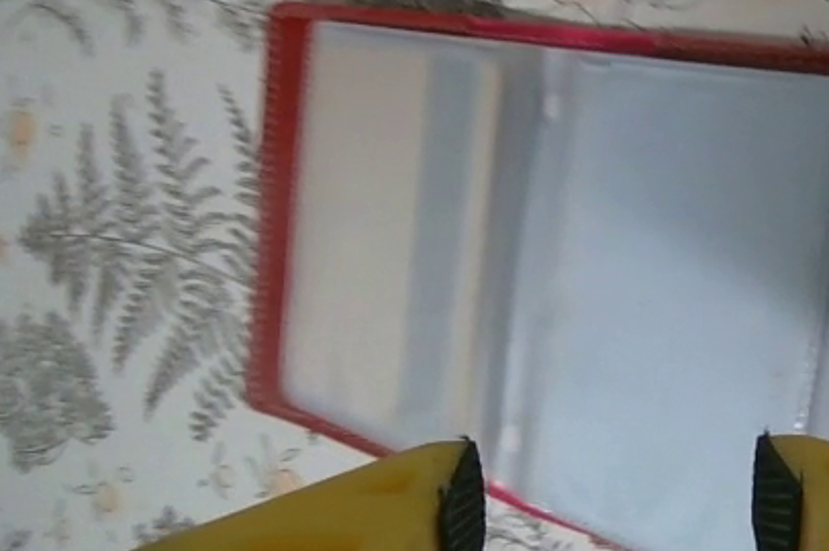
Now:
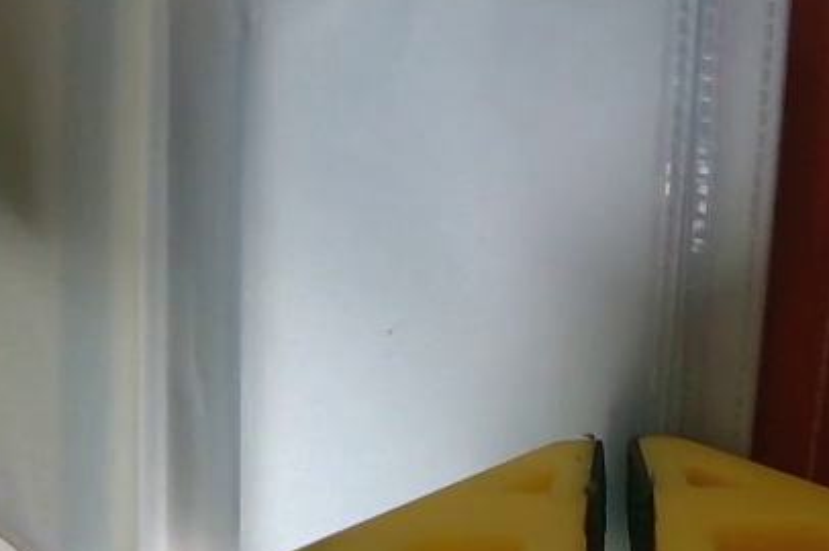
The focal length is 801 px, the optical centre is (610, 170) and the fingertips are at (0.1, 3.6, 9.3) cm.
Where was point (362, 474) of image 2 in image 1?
[605, 404]
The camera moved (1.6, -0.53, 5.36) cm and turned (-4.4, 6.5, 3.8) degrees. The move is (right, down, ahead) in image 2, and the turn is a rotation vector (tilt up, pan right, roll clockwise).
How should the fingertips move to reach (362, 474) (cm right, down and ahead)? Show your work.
Match in image 1: (605, 404)
Lens distortion: small
With the camera's turn undone = (605, 404) rotated by (4.4, -6.5, -3.8) degrees = (528, 343)
Disparity in x = 528 - 362 = 166 px
Pixels from centre = 528 - 610 = -82 px
Depth = (focal length * move right - pixels from centre * move ahead) / disparity = (801 * 1.6 - (-82) * 5.36) / 166 = (1281.6 - (-439.52)) / 166 = 1721.12 / 166 = 10.4 cm
Right of the camera = (x - centre x) * depth / focal length = (362 - 610) * 10.4 / 801 = -3.2 cm
Down from the camera = (y - centre y) * depth / focal length = (474 - 170) * 10.4 / 801 = 3.9 cm
Offset = (right, down, depth) - fingertips = (-3.2, 3.9, 10.4) - (0.1, 3.6, 9.3) = (-3.3, 0.3, 1.1) cm
Between the fingers? maybe
